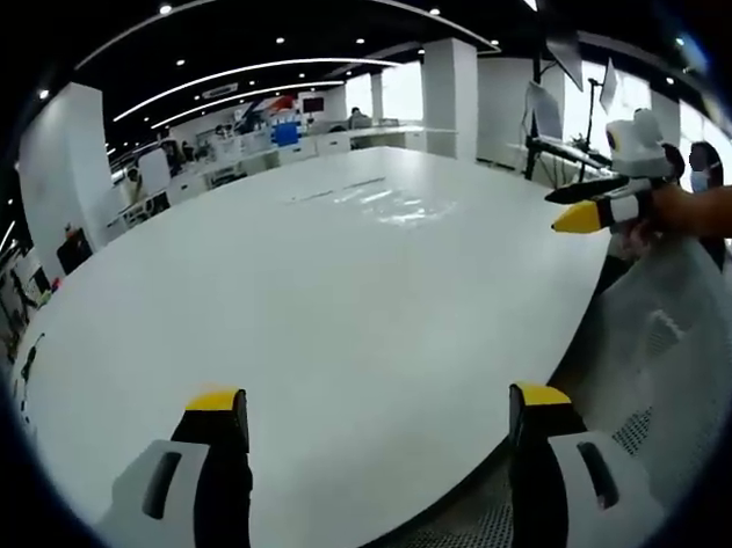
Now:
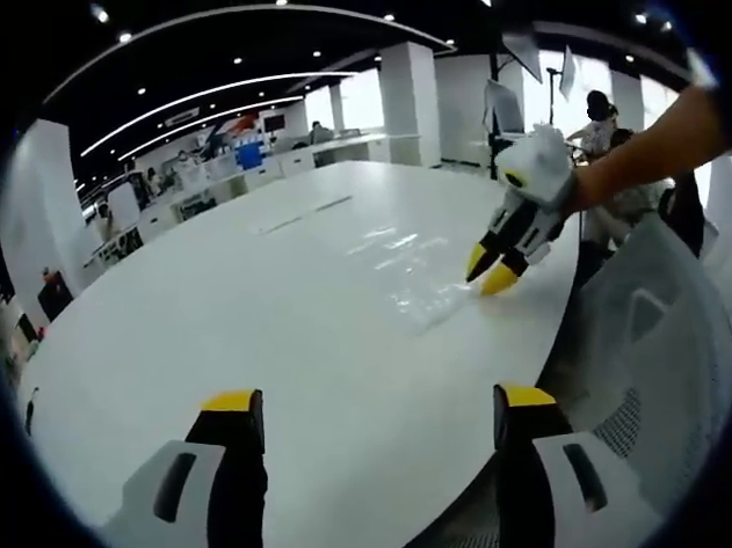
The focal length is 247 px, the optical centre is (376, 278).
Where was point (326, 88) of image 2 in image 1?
[367, 76]
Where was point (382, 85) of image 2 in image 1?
[423, 78]
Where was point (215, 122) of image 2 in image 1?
[253, 98]
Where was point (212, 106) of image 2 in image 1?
[251, 83]
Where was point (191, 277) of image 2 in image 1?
[215, 243]
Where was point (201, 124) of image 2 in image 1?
[238, 99]
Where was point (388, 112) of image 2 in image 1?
[427, 106]
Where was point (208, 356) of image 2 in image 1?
[220, 319]
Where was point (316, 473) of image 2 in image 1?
[310, 448]
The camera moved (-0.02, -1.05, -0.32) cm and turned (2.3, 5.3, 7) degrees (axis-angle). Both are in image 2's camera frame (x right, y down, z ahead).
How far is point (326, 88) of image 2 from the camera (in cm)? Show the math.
Same point in image 1: (367, 76)
Lens distortion: too large to triangulate
Estimated depth ≈ 477.6 cm
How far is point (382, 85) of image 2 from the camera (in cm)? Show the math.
Same point in image 1: (423, 78)
Lens distortion: too large to triangulate
Estimated depth ≈ 386.4 cm
